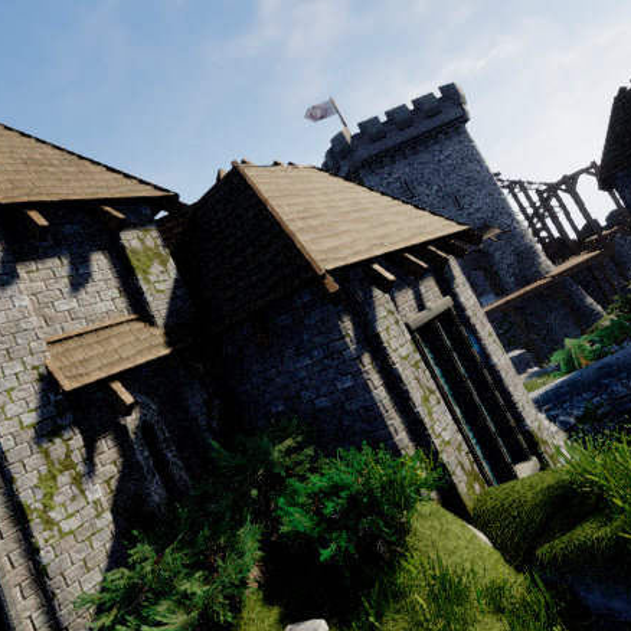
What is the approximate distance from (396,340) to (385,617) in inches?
156

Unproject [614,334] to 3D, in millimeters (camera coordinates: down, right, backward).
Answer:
(699, 12821, -21578)

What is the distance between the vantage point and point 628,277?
137ft

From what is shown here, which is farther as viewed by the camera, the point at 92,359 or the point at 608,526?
the point at 92,359

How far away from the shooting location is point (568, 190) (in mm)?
45649

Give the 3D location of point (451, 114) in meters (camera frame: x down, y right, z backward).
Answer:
(-16.50, 10.96, -37.55)

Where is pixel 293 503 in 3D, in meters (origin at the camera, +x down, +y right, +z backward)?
(2.33, -0.31, -6.01)

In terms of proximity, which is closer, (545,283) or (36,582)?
(36,582)

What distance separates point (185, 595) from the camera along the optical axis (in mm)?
5261

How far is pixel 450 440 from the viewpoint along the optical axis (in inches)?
315

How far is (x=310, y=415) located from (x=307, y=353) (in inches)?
43.5

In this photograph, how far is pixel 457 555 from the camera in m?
6.29

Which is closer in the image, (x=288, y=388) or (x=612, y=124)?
(x=288, y=388)

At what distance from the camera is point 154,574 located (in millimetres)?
5401

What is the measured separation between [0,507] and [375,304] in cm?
602

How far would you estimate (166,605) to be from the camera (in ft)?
15.9

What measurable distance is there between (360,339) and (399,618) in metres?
3.63

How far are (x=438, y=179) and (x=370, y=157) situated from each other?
18.9ft

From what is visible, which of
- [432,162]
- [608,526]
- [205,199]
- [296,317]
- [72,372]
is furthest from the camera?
[432,162]

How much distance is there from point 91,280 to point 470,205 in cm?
3493

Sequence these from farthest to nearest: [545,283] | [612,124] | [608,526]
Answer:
[545,283] → [612,124] → [608,526]

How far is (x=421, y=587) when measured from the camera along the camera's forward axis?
5394mm

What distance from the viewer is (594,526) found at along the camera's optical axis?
574cm
